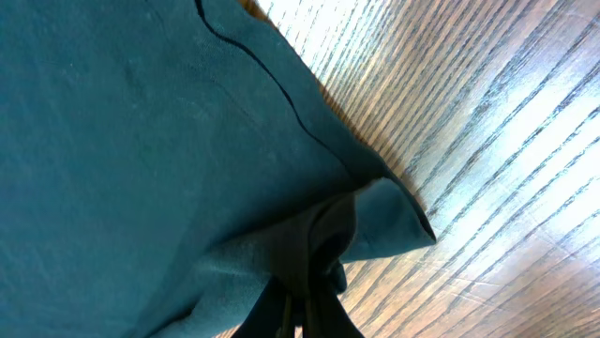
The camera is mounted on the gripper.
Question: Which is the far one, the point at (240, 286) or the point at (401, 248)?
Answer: the point at (240, 286)

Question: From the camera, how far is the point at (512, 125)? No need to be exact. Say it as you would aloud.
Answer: five inches

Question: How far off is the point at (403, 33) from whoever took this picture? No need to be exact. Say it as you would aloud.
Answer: four inches

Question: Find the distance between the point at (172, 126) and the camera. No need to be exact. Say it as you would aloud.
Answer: six inches

